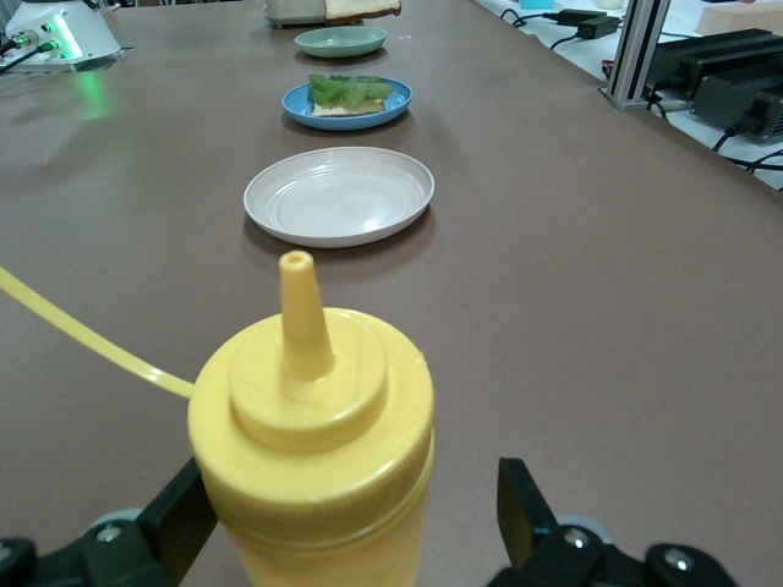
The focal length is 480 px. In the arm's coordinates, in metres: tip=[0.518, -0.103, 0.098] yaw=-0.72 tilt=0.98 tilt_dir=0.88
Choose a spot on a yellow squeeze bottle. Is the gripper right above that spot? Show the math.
Yellow squeeze bottle: at (311, 409)
Where the gripper would land: (363, 467)
Offset right in the image: about -0.006 m
Offset up in the image: about -0.021 m, after correcting for the viewing angle (in raw pixels, the point is above the landing spot)
Image right, in the arm's axes = (cos(yaw), sin(yaw)) = (cos(-0.72), sin(-0.72)) = (0.752, -0.659)
Image up, in the arm's axes = (-sin(yaw), cos(yaw)) = (0.659, 0.752)
Move = offset right * image right + offset up * image up = -0.006 * (0.752, -0.659) + (-0.021) * (0.659, 0.752) = (-0.018, -0.012) m
Target = tip + move = (0.518, -0.103) + (-0.018, -0.012) = (0.500, -0.115) m
Length of the move = sqrt((-0.018)^2 + (-0.012)^2) = 0.022 m
Lined up (within 0.02 m)? 0.022 >= 0.02, so no
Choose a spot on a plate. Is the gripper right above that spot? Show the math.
Plate: at (338, 196)
Where the gripper would land: (363, 467)
Offset right in the image: about -0.049 m
Offset up in the image: about 0.380 m
Image right, in the arm's axes = (cos(yaw), sin(yaw)) = (cos(-0.72), sin(-0.72)) = (0.752, -0.659)
Image up, in the arm's axes = (-sin(yaw), cos(yaw)) = (0.659, 0.752)
Move = offset right * image right + offset up * image up = -0.049 * (0.752, -0.659) + 0.380 * (0.659, 0.752) = (0.214, 0.318) m
Target = tip + move = (0.518, -0.103) + (0.214, 0.318) = (0.732, 0.215) m
Length of the move = sqrt(0.214^2 + 0.318^2) = 0.383 m
Lined up (within 0.02 m)? 0.383 >= 0.02, so no
